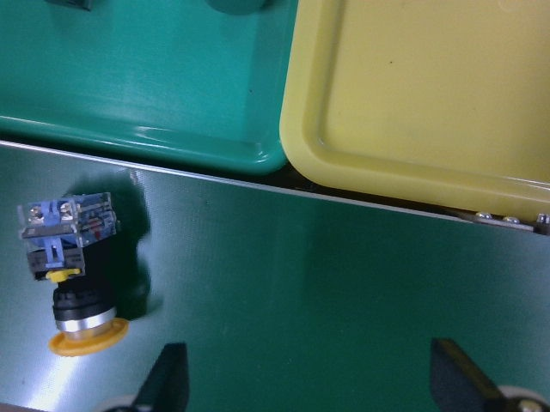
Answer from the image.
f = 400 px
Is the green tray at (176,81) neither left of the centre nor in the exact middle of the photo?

no

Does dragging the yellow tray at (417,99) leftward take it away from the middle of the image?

no

